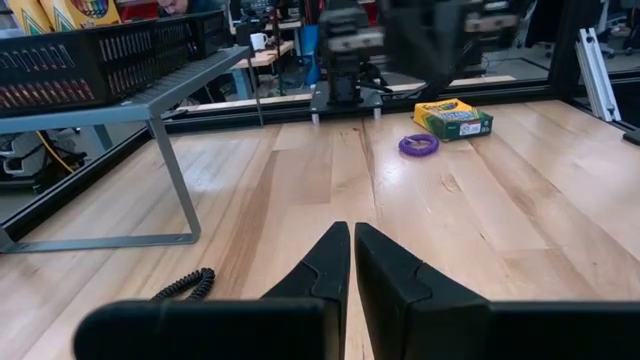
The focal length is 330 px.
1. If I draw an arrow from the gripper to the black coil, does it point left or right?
Left.
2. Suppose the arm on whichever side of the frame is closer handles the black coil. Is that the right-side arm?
No.
